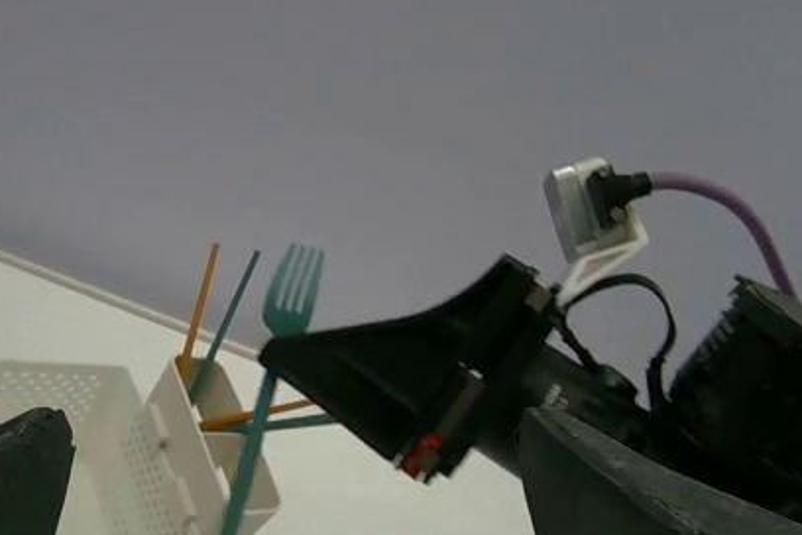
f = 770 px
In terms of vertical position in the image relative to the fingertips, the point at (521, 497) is further down.
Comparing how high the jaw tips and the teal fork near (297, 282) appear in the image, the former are lower.
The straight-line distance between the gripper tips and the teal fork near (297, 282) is 21.1 cm.
